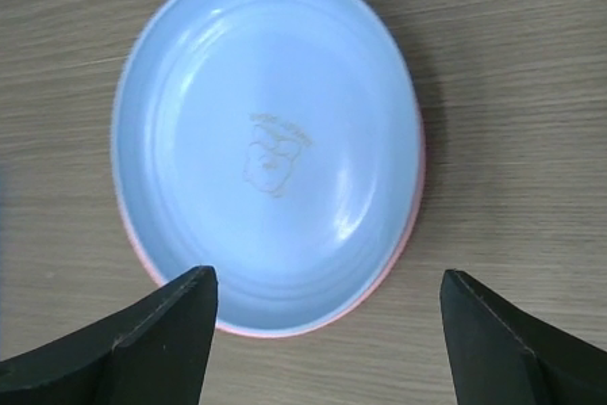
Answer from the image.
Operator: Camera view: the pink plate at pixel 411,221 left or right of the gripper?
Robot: Right.
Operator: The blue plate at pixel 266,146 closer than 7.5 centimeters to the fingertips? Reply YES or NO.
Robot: NO.
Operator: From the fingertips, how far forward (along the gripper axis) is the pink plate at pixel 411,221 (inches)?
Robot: 3.2 inches.
